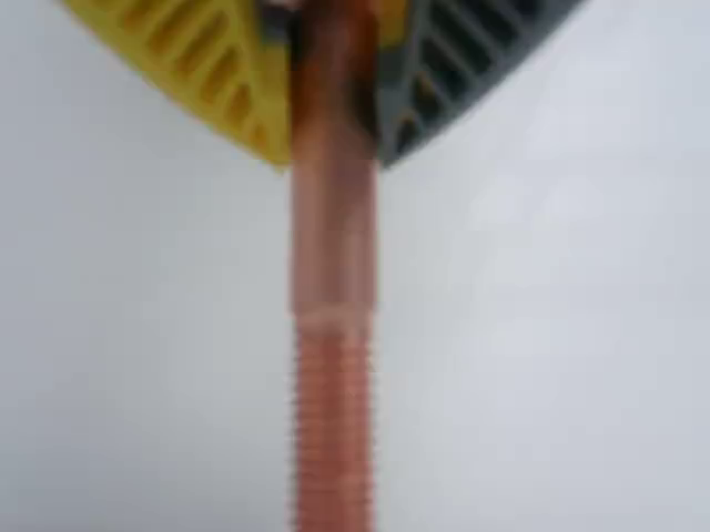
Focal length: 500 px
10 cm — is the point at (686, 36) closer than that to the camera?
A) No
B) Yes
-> A
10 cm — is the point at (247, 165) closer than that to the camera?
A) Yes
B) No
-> B
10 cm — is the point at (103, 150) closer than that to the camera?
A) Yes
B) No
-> B
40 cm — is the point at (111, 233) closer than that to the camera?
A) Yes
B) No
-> A
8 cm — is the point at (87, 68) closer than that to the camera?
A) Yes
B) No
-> B
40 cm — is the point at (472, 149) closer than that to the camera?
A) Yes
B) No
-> A
